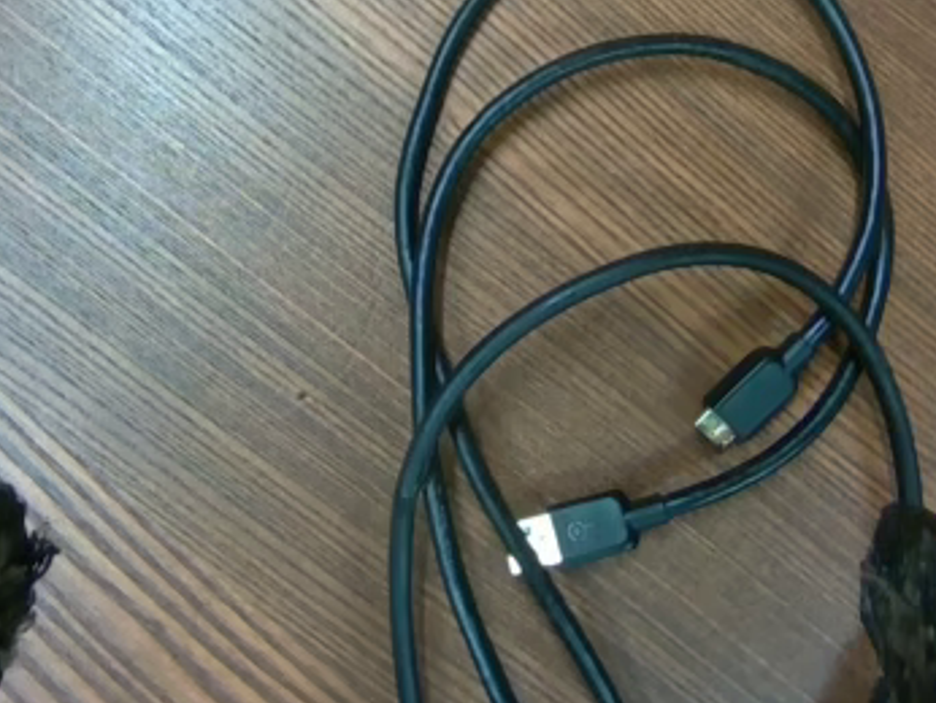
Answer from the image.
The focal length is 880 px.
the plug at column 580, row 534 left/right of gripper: right
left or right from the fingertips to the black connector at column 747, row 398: right
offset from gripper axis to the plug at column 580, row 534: 1.2 inches right; 3.4 inches down
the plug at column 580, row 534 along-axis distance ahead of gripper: 3.4 inches
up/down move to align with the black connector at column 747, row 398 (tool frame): 2.4 inches down
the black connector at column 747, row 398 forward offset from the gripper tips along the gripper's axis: 4.2 inches
